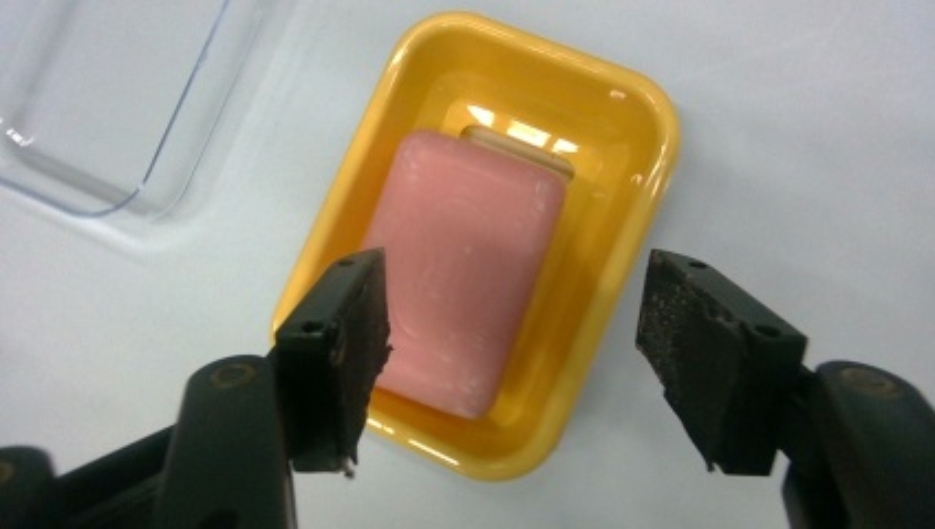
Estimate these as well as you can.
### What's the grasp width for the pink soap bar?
0.050 m

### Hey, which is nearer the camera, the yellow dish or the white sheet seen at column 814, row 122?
the yellow dish

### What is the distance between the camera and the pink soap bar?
0.136 m

